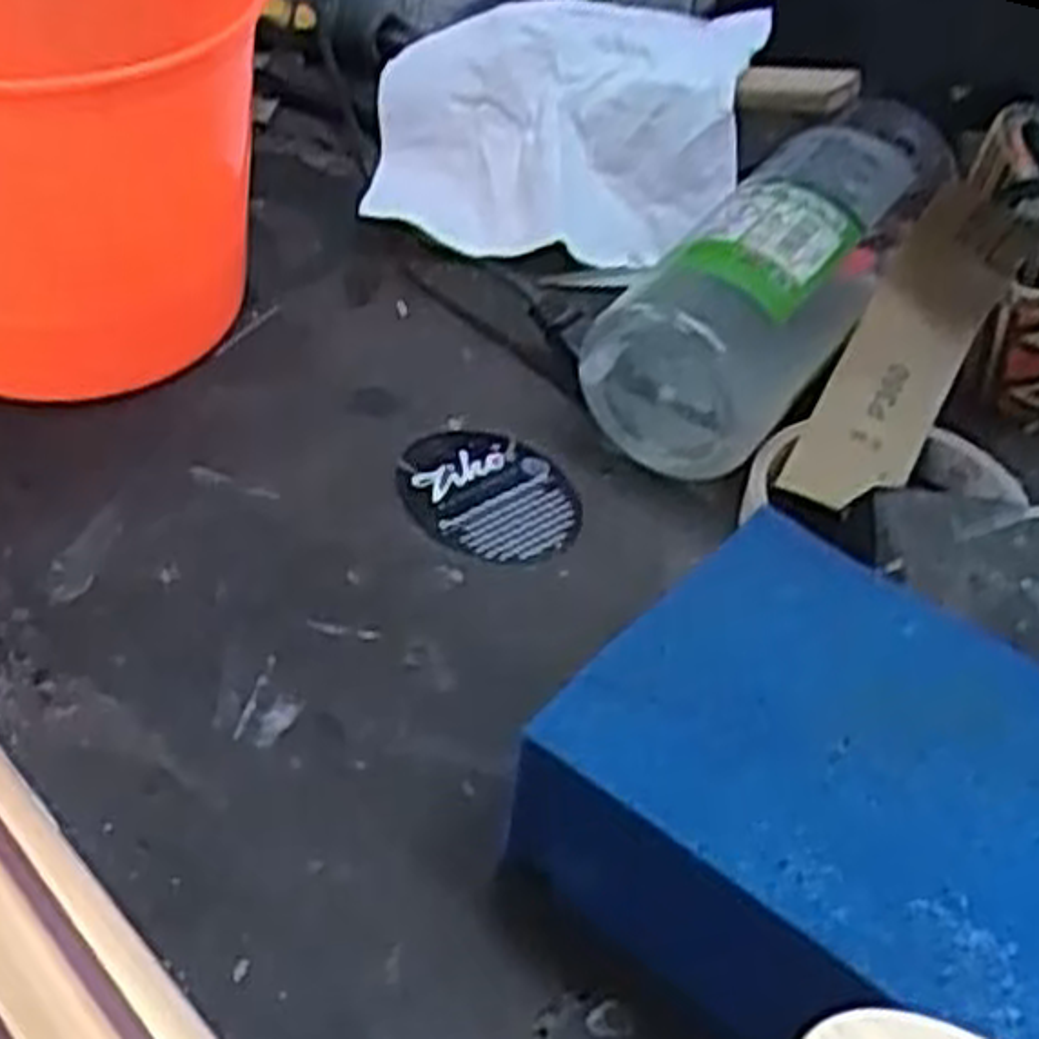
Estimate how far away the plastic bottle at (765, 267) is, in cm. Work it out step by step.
Endpoints: (933, 123), (612, 446)
Physical span ~ 15.9 cm
Span in pixels = sqrt((933 - 612)**2 + (446 - 123)**2) = 455 px
Focal length ~ 1420 px
Depth = focal length * physical span / span in pixels = 1420 * 15.9 / 455 = 49.6 cm
